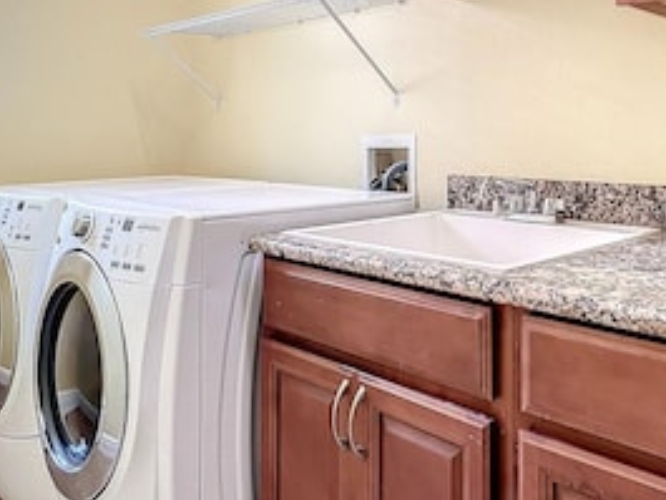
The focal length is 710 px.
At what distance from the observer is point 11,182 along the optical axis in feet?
9.49

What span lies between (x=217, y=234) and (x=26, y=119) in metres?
1.58

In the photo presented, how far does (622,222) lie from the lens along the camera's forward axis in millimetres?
1527

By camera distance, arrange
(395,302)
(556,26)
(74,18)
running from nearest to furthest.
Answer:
(395,302) → (556,26) → (74,18)

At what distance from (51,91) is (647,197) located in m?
2.30

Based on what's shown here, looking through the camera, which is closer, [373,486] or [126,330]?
[373,486]

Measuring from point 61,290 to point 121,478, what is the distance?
1.73 feet

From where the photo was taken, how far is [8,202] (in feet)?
7.93

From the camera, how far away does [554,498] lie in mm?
1063

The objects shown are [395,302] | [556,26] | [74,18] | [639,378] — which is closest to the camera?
[639,378]

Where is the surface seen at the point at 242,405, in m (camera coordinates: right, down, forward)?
(-0.17, 0.32, 1.73)

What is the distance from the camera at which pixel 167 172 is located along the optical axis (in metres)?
3.26

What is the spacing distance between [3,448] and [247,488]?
1054 millimetres

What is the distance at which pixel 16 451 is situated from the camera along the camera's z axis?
8.02ft

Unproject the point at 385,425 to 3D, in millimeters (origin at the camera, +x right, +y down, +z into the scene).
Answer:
(107, 300, 1343)

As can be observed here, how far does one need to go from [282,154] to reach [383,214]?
82cm

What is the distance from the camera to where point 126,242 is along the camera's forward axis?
5.70 feet

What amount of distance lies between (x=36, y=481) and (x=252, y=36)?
5.15 feet

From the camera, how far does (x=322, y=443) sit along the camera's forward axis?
4.93 feet

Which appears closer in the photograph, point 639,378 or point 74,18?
point 639,378

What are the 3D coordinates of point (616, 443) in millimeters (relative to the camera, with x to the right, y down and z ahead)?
(388, 261, 968)

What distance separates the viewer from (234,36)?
2893 mm
